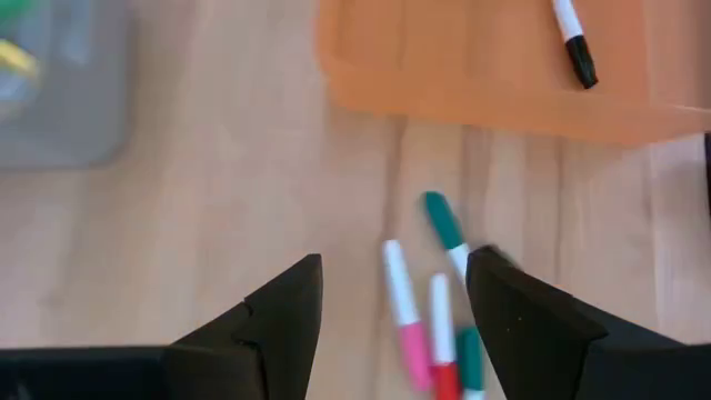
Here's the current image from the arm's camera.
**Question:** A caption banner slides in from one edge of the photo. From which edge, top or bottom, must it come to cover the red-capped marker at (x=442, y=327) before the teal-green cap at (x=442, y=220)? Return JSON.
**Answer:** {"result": "bottom"}

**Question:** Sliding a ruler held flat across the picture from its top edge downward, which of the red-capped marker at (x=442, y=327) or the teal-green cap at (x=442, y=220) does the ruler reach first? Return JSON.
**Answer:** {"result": "the teal-green cap"}

